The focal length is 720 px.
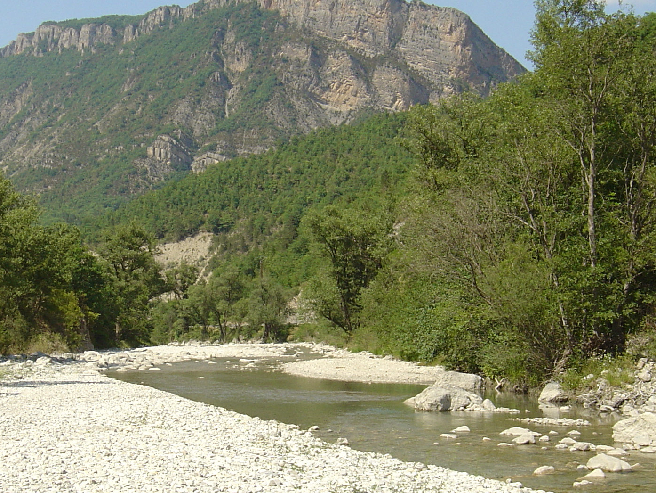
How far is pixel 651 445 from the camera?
54.0 ft

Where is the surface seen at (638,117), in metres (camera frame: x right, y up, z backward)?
(10.44, 4.34, -26.25)

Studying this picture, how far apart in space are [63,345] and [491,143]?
3472 centimetres

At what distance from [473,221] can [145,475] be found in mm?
20474

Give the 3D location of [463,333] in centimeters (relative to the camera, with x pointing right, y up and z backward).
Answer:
(551, -363, -3061)

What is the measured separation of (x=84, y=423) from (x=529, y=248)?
17298 mm

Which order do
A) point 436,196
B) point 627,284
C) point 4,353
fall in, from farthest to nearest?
1. point 4,353
2. point 436,196
3. point 627,284

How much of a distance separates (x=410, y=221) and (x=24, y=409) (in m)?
22.6

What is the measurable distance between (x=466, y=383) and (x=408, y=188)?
19.5 meters

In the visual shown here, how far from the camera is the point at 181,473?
11763 millimetres

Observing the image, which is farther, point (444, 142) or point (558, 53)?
point (444, 142)

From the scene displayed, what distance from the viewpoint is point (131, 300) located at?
75972 mm

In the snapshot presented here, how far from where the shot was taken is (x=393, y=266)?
52.5 m

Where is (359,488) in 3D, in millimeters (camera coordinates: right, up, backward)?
(495, -3954, -11756)

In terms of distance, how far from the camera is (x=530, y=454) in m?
15.9

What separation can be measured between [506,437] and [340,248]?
4302 cm

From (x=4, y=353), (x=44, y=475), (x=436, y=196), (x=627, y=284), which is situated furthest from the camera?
(x=4, y=353)

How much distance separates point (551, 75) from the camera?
26573 millimetres

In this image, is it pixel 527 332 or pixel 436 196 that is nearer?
pixel 527 332

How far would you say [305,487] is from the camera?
11606 mm

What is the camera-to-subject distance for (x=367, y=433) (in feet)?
61.8

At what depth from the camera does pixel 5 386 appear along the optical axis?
977 inches

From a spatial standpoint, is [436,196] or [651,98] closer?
[651,98]
